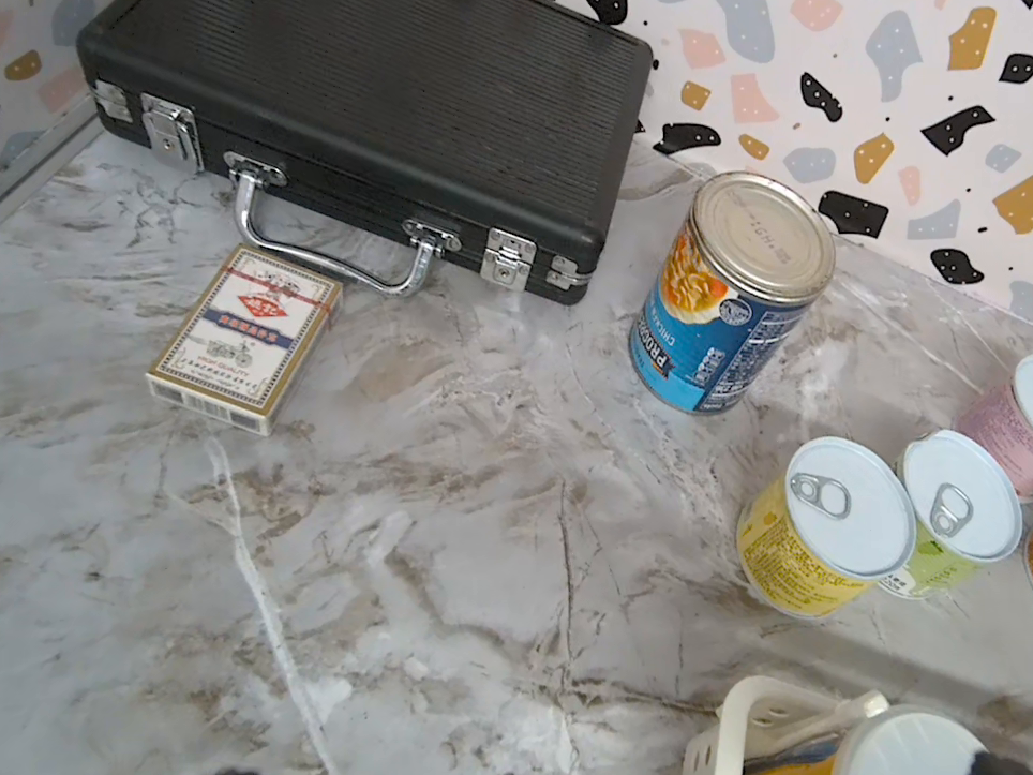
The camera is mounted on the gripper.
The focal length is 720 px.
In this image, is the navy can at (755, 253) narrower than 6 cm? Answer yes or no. No
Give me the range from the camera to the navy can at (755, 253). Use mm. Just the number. 378
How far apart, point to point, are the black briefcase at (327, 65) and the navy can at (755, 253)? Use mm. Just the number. 268
